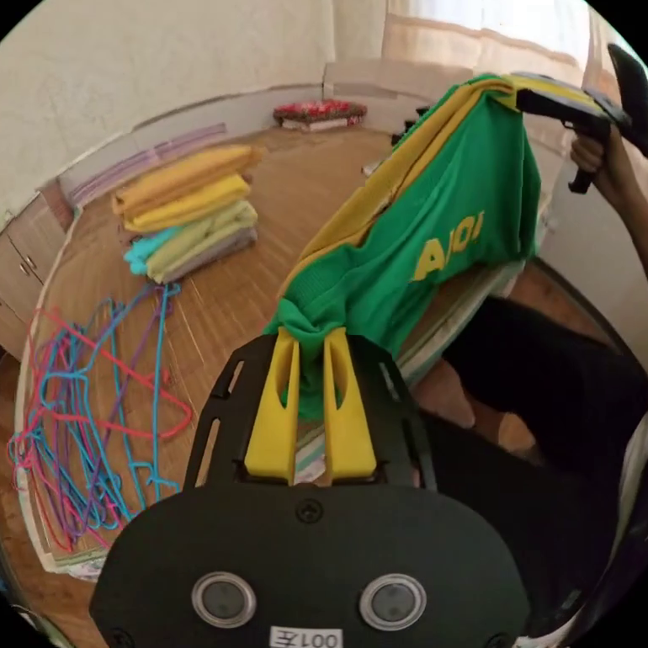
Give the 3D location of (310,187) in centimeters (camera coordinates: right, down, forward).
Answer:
(-3.9, -43.3, 68.2)

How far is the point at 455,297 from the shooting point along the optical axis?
0.366 metres

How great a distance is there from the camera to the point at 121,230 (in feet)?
1.018

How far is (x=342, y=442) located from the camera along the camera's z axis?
0.224ft

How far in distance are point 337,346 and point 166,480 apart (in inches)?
11.83

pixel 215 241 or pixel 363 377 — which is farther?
pixel 215 241

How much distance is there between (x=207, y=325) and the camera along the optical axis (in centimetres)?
36.4

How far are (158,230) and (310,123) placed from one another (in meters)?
1.556

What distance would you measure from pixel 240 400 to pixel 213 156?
0.445 metres

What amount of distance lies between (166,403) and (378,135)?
1.701 metres

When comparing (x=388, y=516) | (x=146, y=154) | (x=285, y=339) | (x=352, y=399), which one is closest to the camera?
(x=388, y=516)

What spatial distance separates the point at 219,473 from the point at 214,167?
17.68 inches

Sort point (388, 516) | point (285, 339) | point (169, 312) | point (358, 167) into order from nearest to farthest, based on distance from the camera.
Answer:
1. point (388, 516)
2. point (285, 339)
3. point (169, 312)
4. point (358, 167)

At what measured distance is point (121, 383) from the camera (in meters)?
0.298

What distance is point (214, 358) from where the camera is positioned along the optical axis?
327 millimetres

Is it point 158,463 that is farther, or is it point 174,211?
point 174,211

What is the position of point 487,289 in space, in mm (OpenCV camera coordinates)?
(295, -62, 368)

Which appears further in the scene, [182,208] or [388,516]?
[182,208]

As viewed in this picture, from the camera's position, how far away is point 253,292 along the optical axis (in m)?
0.401

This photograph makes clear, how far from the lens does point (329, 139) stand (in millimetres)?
1139

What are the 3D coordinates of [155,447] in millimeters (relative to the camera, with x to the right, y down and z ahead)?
(-217, 159, 233)

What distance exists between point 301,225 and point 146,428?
505 mm

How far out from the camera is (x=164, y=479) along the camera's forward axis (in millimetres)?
221
